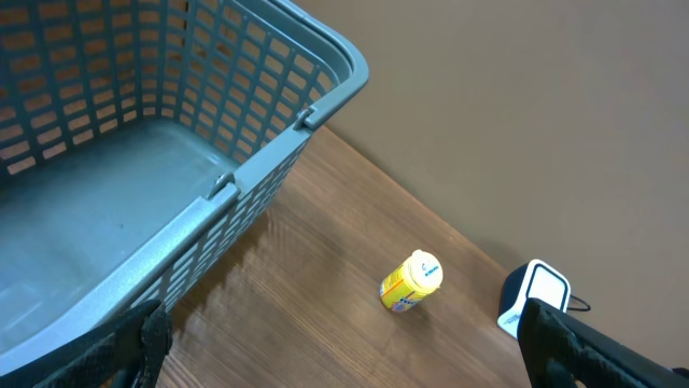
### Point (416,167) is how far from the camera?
0.715 m

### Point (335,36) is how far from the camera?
0.385 m

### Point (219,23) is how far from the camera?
0.425 m

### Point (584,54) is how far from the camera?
0.494 m

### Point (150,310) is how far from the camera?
0.087 m

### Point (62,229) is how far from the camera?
0.389 m

